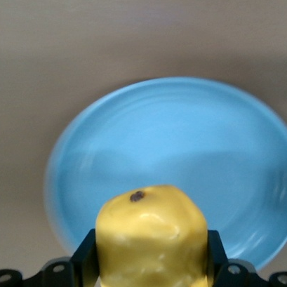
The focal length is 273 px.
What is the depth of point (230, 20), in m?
0.188
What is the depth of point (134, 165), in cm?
21.7
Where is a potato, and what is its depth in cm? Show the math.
Pixel: (152, 244)
Edges: (97, 252), (207, 246)
Size in the image = √((207 − 97)² + (252 − 246)²) = 110 px
Actual size ≈ 5.5 cm
Depth = focal length × actual size ÷ size in the image = 273 × 5.5 ÷ 110 = 13.7 cm
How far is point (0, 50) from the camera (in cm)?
19.5
